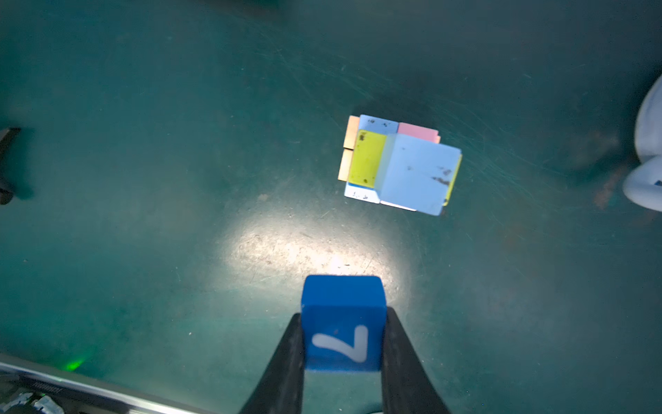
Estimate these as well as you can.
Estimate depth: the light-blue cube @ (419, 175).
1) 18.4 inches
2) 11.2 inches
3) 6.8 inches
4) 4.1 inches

4) 4.1 inches

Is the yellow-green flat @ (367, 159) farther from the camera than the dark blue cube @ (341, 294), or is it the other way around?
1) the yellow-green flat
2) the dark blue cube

1) the yellow-green flat

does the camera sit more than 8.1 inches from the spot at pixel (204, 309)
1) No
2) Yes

2) Yes

